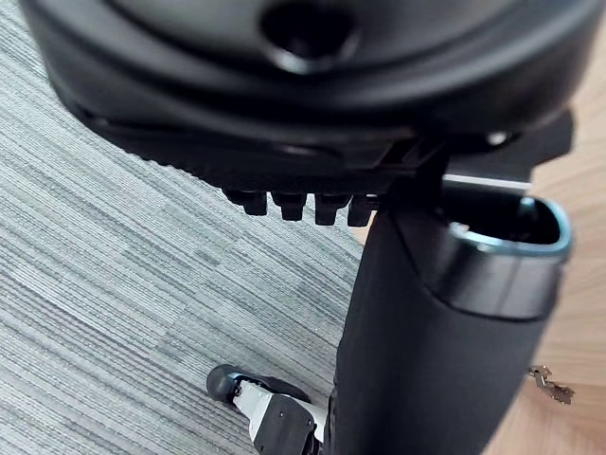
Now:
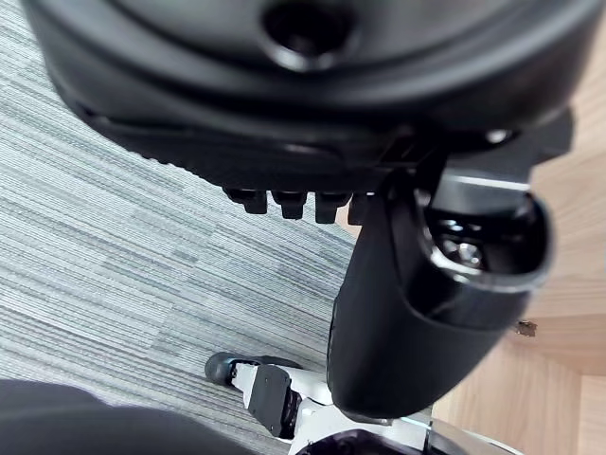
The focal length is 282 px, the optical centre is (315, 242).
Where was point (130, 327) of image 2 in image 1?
[137, 323]
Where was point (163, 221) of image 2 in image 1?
[192, 219]
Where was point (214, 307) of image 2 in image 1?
[227, 316]
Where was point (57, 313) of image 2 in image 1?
[66, 295]
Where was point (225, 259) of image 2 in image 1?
[247, 267]
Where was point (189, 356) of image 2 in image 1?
[192, 365]
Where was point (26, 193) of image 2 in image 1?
[63, 170]
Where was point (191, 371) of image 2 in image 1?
[191, 381]
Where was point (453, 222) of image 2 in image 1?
moved
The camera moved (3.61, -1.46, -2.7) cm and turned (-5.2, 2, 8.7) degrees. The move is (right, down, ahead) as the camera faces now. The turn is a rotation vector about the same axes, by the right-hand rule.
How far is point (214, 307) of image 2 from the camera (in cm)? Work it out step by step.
Same point in image 1: (227, 316)
Lens distortion: small
Without the rotation = (227, 316) rotated by (5.2, -2, -8.7) degrees = (228, 303)
Parallax in x = 228 - 214 = 14 px
Pixels from centre = 228 - 315 = -87 px
Depth = (focal length * move right - pixels from centre * move ahead) / parallax = (282 * 3.61 - (-87) * (-2.7)) / 14 = (1018.02 - 234.9) / 14 = 783.12 / 14 = 55.9 cm
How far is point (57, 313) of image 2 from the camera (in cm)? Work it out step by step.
Same point in image 1: (66, 295)
Lens distortion: small
Without the rotation = (66, 295) rotated by (5.2, -2, -8.7) degrees = (62, 308)
Parallax in x = 62 - 57 = 5 px, too small to triangulate
Depth ~ 48.2 cm
